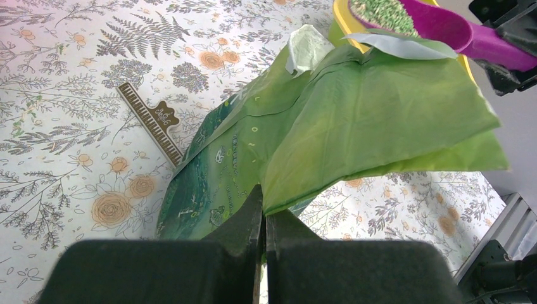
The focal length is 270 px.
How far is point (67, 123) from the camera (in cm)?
33.0
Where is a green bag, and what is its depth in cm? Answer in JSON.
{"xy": [373, 116], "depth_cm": 10.4}
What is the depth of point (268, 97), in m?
0.17
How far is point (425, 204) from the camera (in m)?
0.52
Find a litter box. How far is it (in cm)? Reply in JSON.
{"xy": [346, 25], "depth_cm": 53.2}
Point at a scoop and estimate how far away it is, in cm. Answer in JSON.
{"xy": [441, 25], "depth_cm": 25.0}
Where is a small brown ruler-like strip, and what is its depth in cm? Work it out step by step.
Location: (157, 118)
Opposite edges: (145, 127), (172, 108)
Apparent size = sqrt((172 - 145)^2 + (127 - 108)^2) = 33 px
Actual size: about 4.4 cm
Depth = focal length * actual size / apparent size = 270 * 4.4 / 33 = 36.0 cm
